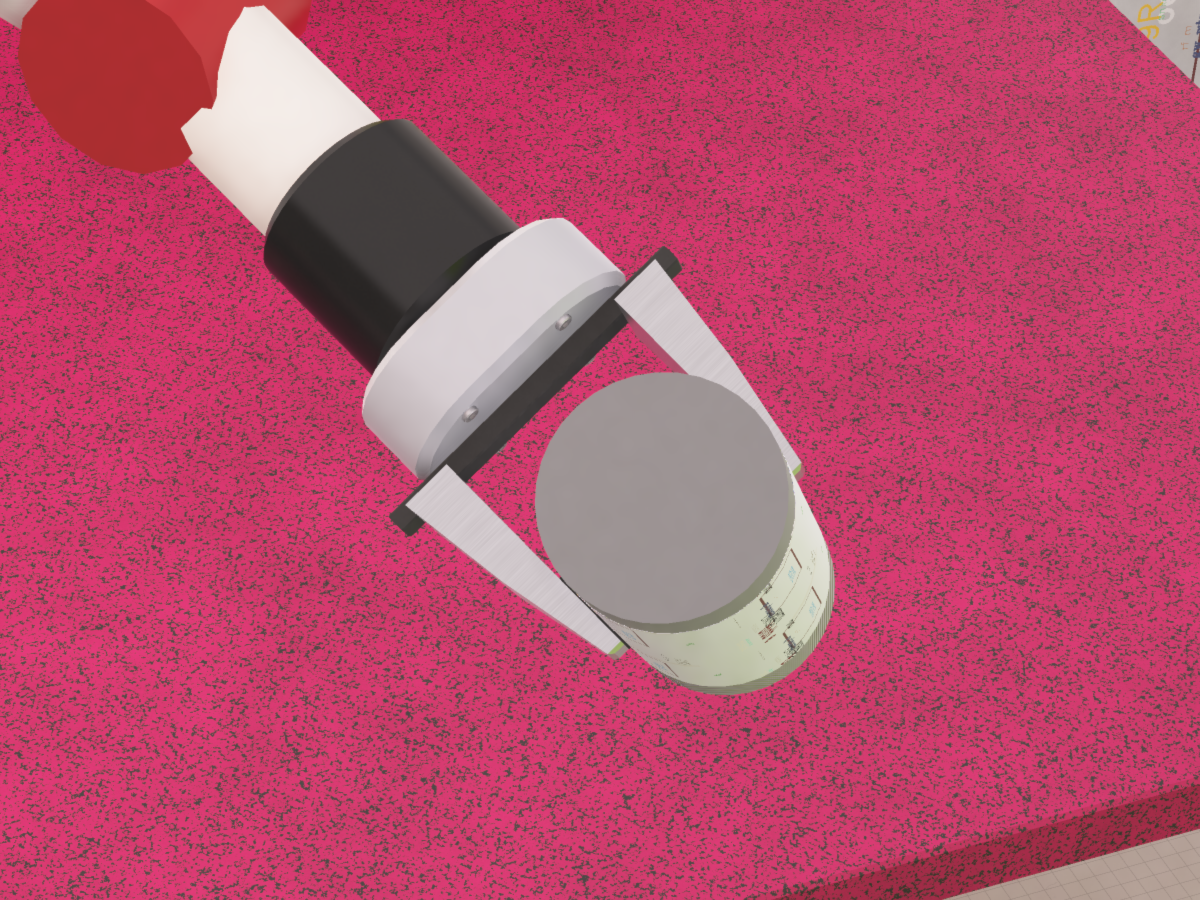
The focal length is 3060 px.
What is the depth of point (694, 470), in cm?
70.8
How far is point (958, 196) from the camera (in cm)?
151.5
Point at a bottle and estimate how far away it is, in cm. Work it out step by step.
Position in the image: (686, 532)
Endpoints: (577, 594), (795, 479)
Size in pixels = √((795 - 577)² + (594 - 479)²) = 246 px
Actual size ≈ 5.7 cm
Depth = focal length × actual size / size in pixels = 3060 × 5.7 / 246 = 70.9 cm
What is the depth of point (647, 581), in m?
0.704
